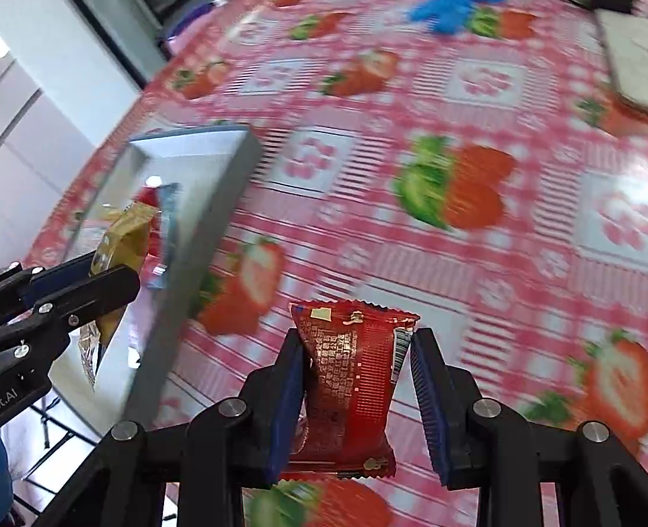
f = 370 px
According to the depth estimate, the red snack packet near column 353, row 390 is 4.2 in from the camera.
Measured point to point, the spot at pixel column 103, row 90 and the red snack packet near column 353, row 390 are 54.1 in apart.
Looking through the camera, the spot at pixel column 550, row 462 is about 2.4 in away.
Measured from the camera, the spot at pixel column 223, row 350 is 9.9 in away.
